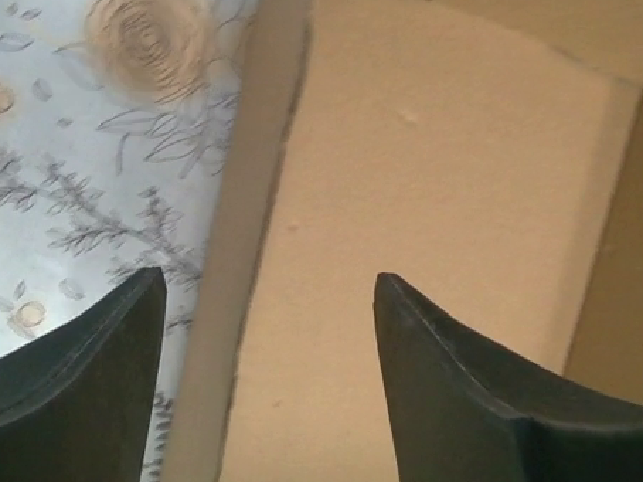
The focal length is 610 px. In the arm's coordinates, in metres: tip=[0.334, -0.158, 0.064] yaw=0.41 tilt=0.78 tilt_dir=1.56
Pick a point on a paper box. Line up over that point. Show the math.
Paper box: pixel (527, 138)
Going straight down, the gripper lands at: (236, 257)
Offset right in the image: about 0.135 m
Offset up in the image: about 0.030 m
Image right, in the arm's axes = (cos(yaw), sin(yaw)) = (cos(0.41), sin(0.41)) = (0.917, 0.399)
Image up, in the arm's axes = (-sin(yaw), cos(yaw)) = (-0.399, 0.917)
Move = offset right * image right + offset up * image up = 0.135 * (0.917, 0.399) + 0.030 * (-0.399, 0.917) = (0.112, 0.081) m
Goal = tip + move = (0.334, -0.158) + (0.112, 0.081) = (0.446, -0.077) m
Length of the move = sqrt(0.112^2 + 0.081^2) = 0.138 m
Lined up before the move (within 0.02 m)? 0.138 >= 0.02, so no
